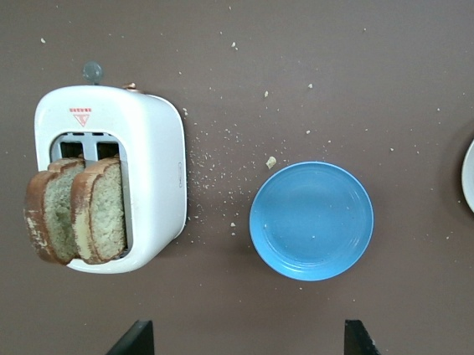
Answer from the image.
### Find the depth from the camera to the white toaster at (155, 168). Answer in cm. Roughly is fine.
Approximately 39 cm.

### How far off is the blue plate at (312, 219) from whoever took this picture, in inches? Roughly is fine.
About 21 in from the camera.

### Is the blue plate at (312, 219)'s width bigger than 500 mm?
no

